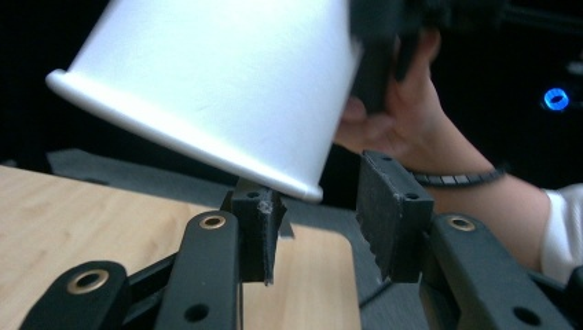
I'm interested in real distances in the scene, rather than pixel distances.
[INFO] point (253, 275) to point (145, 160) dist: 151.9 centimeters.
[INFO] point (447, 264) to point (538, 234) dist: 29.7 centimeters.
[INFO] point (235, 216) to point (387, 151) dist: 18.3 centimeters.
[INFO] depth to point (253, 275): 8.2 centimeters.
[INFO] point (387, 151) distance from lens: 23.5 centimeters.
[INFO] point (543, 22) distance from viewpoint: 88.2 centimeters.
